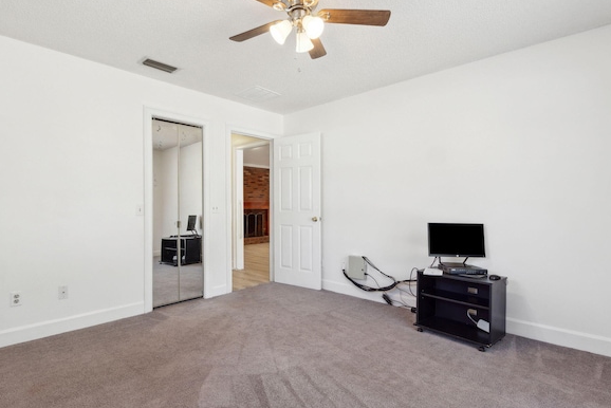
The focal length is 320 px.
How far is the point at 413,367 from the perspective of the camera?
2.25m

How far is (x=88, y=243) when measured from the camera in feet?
9.64

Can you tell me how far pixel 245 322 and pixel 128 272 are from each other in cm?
134

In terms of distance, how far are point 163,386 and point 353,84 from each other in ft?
11.2

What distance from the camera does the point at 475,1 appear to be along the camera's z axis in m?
2.25

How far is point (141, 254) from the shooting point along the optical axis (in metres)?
3.29

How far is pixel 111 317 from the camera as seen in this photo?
3.05m

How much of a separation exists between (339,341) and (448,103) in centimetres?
259

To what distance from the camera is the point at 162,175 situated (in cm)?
359

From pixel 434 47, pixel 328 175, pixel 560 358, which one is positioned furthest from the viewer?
pixel 328 175

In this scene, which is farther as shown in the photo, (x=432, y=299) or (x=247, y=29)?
(x=432, y=299)

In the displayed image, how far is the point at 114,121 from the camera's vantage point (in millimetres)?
3148

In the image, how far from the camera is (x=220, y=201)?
406cm

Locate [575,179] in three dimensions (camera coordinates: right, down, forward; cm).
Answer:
(219, -20, 267)

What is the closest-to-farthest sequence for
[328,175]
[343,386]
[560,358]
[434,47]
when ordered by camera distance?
1. [343,386]
2. [560,358]
3. [434,47]
4. [328,175]

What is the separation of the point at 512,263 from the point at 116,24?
3.87 meters

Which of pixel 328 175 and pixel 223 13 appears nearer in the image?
pixel 223 13

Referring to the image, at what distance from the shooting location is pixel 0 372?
2.07 meters

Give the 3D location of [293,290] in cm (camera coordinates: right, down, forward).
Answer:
(-17, 117, 427)

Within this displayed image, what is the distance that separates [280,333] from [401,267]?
1.61 meters

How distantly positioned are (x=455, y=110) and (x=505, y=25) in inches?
34.2

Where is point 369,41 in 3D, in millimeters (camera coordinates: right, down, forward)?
(541, -1382, 2762)

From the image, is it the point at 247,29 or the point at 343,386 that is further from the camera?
the point at 247,29
